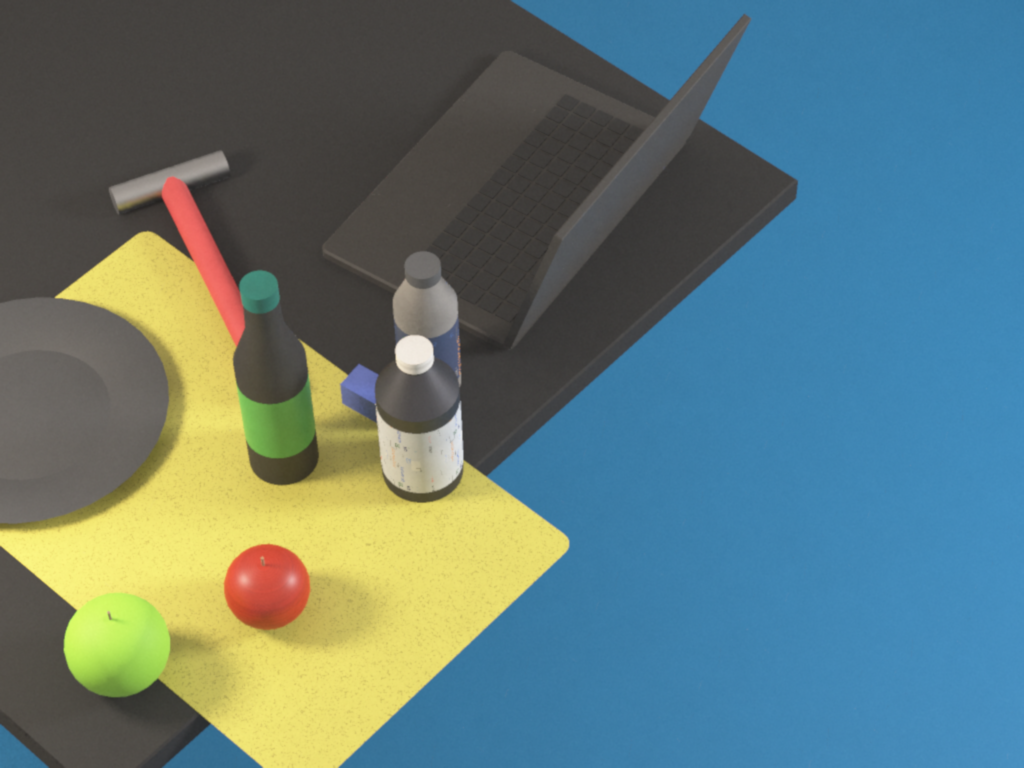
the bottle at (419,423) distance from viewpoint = 6.6 ft
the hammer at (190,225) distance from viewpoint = 7.4 ft
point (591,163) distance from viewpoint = 7.6 ft
